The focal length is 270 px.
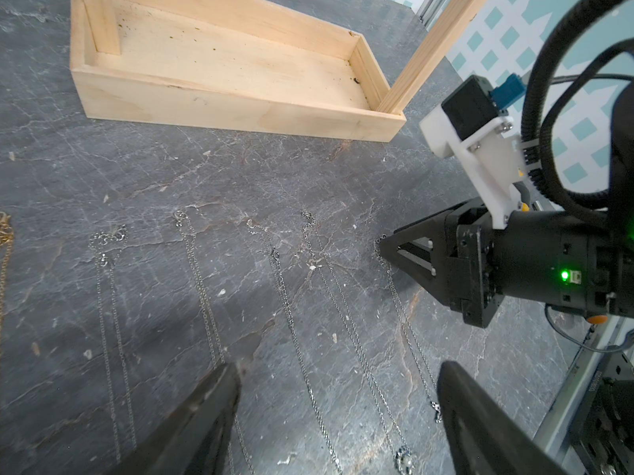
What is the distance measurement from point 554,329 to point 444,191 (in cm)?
21.2

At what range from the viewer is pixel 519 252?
0.160m

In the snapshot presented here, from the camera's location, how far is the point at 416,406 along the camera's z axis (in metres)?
0.209

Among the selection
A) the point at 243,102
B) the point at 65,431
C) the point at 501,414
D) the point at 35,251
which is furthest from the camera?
the point at 243,102

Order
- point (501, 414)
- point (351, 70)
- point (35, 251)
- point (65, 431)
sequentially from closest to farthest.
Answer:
point (501, 414) < point (65, 431) < point (35, 251) < point (351, 70)

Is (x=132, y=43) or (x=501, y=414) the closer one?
(x=501, y=414)

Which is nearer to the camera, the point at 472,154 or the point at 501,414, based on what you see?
the point at 501,414

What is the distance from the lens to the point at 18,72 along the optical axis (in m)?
0.197

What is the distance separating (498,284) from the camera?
0.173 m

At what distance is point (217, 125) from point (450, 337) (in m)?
0.286

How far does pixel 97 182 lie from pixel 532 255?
28.4cm

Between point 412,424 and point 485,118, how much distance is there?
210 millimetres

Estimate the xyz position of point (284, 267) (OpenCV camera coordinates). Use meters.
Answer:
(-0.025, 0.022, 0.215)

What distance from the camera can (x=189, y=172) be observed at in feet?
0.710

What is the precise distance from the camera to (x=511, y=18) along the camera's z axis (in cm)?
53.6

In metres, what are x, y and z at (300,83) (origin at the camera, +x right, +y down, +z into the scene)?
(-0.019, -0.174, 0.317)

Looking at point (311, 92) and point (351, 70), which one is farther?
point (351, 70)

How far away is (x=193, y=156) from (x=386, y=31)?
483 mm

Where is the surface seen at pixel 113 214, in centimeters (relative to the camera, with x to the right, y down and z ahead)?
(-13.3, -1.5, 18.3)

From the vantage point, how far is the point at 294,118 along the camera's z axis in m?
0.260

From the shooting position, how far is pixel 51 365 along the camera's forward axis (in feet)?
0.472

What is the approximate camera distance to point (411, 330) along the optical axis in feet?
0.778

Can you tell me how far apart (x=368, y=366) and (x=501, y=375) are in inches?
6.11
